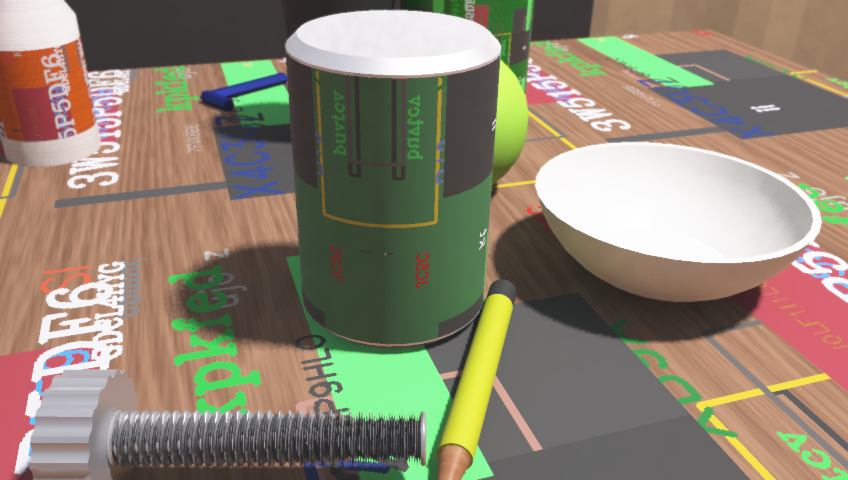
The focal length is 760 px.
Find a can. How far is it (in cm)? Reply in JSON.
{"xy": [393, 171], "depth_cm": 24.6}
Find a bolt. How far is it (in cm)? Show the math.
Location: (115, 438)
Edges: (35, 424), (425, 424)
Size in pixels = 425 − 35 = 390 px
Physical size ≈ 10.3 cm
Distance = focal length × physical size / size in pixels = 760 × 10.3 / 390 = 20.1 cm
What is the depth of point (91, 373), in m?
0.21
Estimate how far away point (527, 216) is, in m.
0.38
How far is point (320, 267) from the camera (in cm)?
27.5
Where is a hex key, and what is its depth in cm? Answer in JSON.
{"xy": [239, 90], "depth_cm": 53.2}
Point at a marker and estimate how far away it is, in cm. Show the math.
Location: (475, 384)
Edges: (461, 377), (492, 385)
Size in pixels = √((492 − 461)² + (385 − 377)²) = 32 px
Physical size ≈ 1.1 cm
Distance = focal length × physical size / size in pixels = 760 × 1.1 / 32 = 26.1 cm
